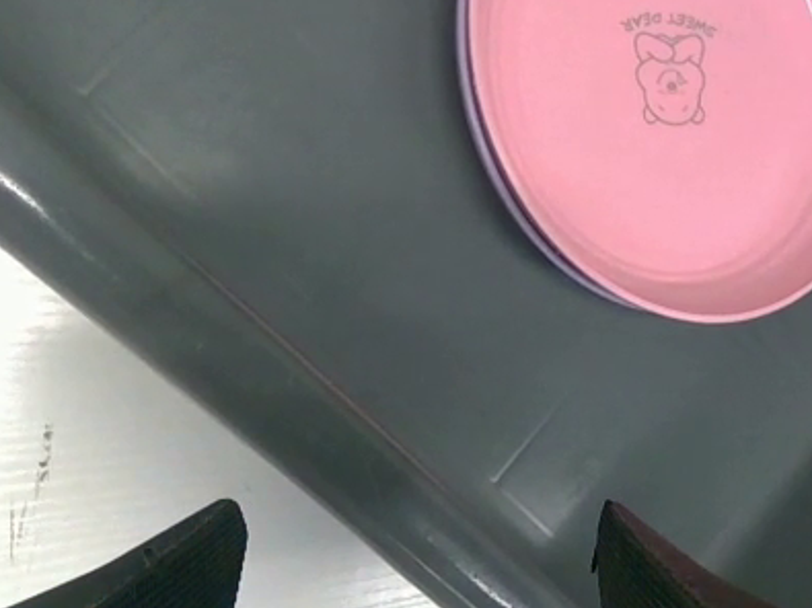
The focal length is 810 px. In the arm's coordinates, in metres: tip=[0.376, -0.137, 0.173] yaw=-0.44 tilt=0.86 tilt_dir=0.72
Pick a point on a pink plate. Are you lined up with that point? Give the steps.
Pink plate: at (687, 97)
Where the gripper would land if it went straight down: (384, 498)
Offset right in the picture ≈ 0.169 m
Offset up in the picture ≈ 0.128 m
Picture right, in the arm's axes = (cos(yaw), sin(yaw)) = (cos(-0.44), sin(-0.44)) = (0.905, -0.426)
Picture up, in the arm's axes = (-sin(yaw), cos(yaw)) = (0.426, 0.905)
Move = offset right × picture right + offset up × picture up = 0.169 × (0.905, -0.426) + 0.128 × (0.426, 0.905) = (0.207, 0.044) m
Target = tip + move = (0.376, -0.137) + (0.207, 0.044) = (0.583, -0.093) m
Length of the move = √(0.207² + 0.044²) = 0.212 m
Lined up (within 0.02 m)? 0.212 ≥ 0.02, so no
